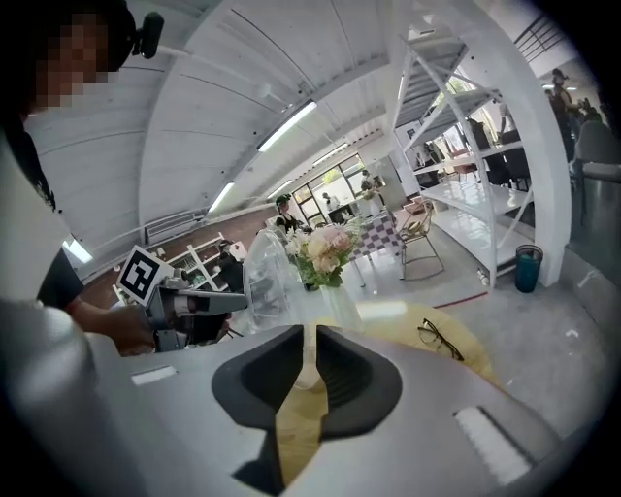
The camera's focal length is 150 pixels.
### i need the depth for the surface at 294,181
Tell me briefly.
Relative to the camera, the surface at 294,181 sits at a depth of 4457 millimetres.

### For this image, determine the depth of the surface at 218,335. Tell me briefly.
The distance between the lens and the surface at 218,335 is 205 millimetres.

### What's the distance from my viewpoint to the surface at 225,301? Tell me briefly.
Relative to the camera, the surface at 225,301 sits at a depth of 187 millimetres.

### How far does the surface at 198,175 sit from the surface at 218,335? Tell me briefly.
The 3D distance between the surface at 218,335 and the surface at 198,175 comes to 3272 millimetres.

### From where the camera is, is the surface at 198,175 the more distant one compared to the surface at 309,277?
Yes.

